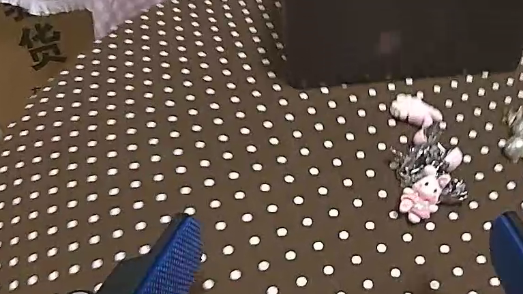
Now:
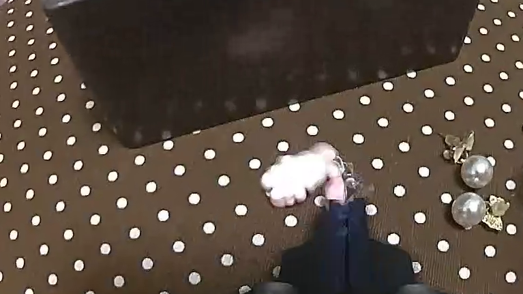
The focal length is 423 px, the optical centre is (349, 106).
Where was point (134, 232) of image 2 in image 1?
[297, 134]
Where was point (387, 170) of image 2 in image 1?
[466, 122]
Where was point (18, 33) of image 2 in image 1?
[199, 13]
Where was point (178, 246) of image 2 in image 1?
[328, 144]
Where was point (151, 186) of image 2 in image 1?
[312, 110]
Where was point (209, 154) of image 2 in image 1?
[353, 98]
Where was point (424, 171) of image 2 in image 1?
[489, 127]
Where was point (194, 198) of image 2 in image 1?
[342, 120]
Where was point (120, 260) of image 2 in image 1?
[284, 148]
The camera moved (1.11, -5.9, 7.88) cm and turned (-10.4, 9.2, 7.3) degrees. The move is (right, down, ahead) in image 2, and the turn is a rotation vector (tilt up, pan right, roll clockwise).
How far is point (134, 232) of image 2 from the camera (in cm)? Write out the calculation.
In image 1: (297, 134)
Lens distortion: too large to triangulate
Depth by eye ~ 12.0 cm
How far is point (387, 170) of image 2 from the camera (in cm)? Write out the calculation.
In image 1: (466, 122)
Lens distortion: small
With the camera's turn undone = (466, 122) rotated by (10.4, -9.2, -7.3) degrees = (393, 35)
Parallax in y = 35 - 170 = -135 px
Pixels from centre = 35 - 106 = -71 px
Depth = (focal length * move down - pixels from centre * move ahead) / parallax = (423 * (-5.9) - (-71) * 7.88) / (-135) = (-2495.7 - (-559.48)) / (-135) = -1936.22 / (-135) = 14.3 cm
